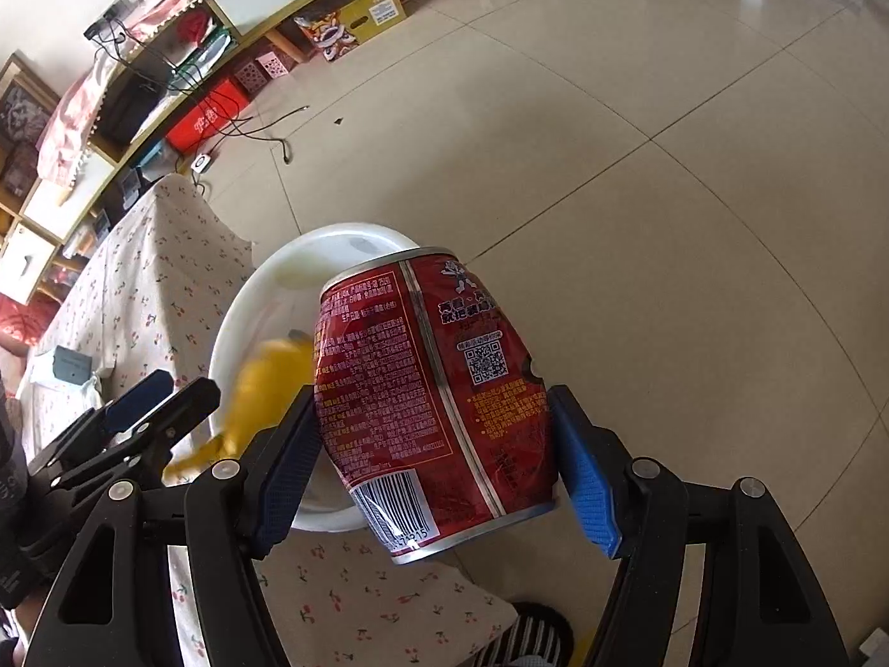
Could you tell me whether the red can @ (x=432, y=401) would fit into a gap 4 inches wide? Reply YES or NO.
YES
